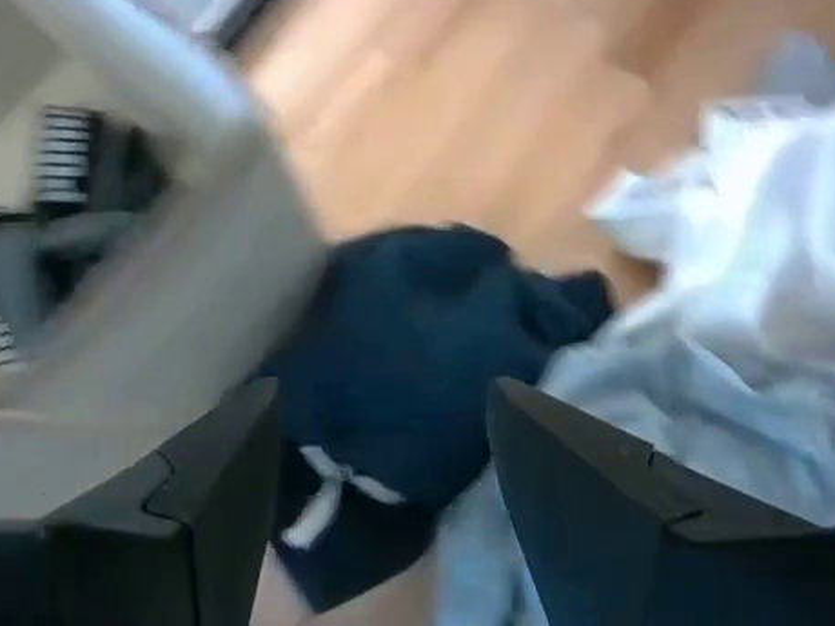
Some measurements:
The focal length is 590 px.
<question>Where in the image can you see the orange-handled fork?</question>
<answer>I can't tell, because I don't see any orange-handled fork.</answer>
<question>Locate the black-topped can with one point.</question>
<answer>No black-topped can in view, so I can't say.</answer>
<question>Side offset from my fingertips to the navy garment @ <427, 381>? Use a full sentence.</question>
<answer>Taken left-right from the claw, the navy garment @ <427, 381> is located 3.3 centimeters to the right.</answer>
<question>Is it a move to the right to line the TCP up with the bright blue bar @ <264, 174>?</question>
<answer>This image doesn't seem to have a bright blue bar in it.</answer>
